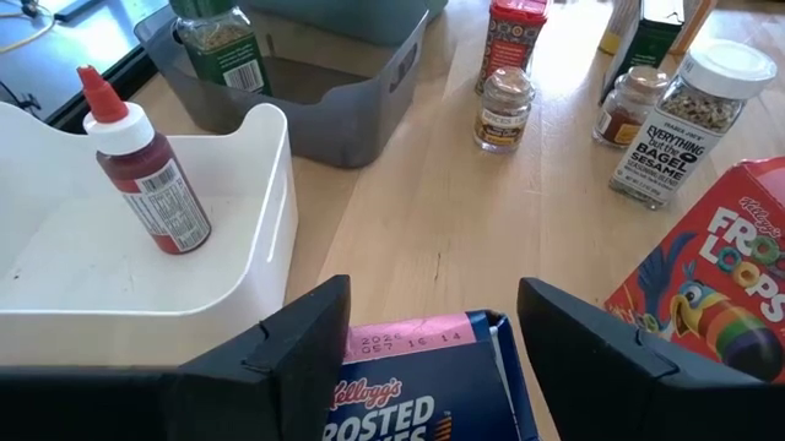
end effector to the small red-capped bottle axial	10.6 cm
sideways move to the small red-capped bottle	left by 14.4 cm
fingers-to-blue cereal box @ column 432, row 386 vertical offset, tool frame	down by 1.3 cm
